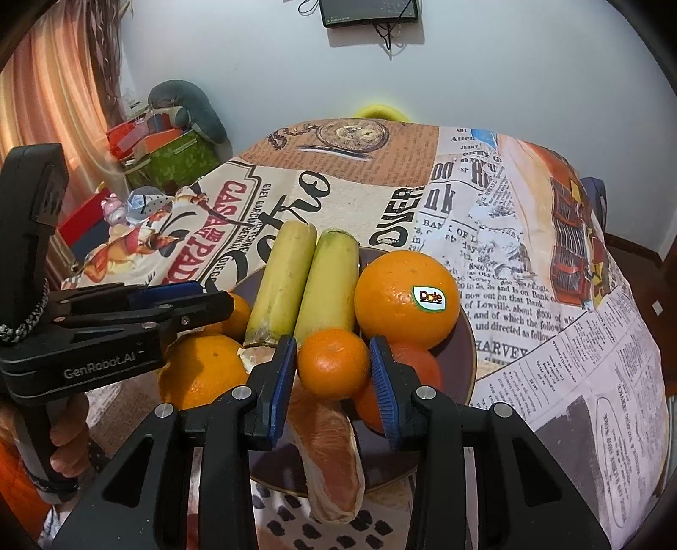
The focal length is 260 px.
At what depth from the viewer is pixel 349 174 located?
361mm

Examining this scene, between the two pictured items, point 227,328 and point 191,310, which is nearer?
point 191,310

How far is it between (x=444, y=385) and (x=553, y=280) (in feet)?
0.530

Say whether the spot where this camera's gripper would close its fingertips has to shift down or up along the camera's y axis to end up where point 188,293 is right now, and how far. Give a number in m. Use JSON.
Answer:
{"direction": "up", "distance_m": 0.027}

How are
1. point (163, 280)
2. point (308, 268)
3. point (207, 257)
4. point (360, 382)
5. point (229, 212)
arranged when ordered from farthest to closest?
point (229, 212)
point (207, 257)
point (163, 280)
point (308, 268)
point (360, 382)

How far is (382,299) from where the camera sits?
0.144 metres

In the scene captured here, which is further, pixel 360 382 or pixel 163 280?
pixel 163 280

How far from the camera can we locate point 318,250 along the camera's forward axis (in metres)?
0.200

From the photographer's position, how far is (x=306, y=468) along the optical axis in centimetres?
8.9

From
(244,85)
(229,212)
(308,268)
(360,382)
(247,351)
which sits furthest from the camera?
(244,85)

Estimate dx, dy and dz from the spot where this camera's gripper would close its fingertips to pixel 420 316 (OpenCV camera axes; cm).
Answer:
(4.6, -1.7, 0.3)

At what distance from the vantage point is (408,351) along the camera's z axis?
122 mm

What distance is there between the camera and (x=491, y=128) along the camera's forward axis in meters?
0.857

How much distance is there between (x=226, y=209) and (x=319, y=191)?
0.137 meters

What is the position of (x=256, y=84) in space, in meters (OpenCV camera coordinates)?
(-0.383, -1.007, 1.029)

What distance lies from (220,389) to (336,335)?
0.065 meters

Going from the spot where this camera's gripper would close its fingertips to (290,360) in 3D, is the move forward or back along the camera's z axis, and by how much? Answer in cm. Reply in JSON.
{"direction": "back", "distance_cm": 3.0}

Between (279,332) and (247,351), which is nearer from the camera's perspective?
(247,351)

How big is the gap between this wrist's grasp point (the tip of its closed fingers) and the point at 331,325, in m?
0.028

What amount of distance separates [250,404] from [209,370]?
0.202 ft

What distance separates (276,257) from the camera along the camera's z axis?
0.640 ft

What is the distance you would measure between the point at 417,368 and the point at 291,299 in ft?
0.315

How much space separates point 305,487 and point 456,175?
0.356 m

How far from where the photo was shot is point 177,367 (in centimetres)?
11.8

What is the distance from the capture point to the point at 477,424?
0.202 ft

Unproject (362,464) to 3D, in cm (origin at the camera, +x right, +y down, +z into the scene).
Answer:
(1.7, 9.9, 11.5)

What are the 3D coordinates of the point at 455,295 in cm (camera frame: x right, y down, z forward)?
(7.3, 0.9, 14.1)
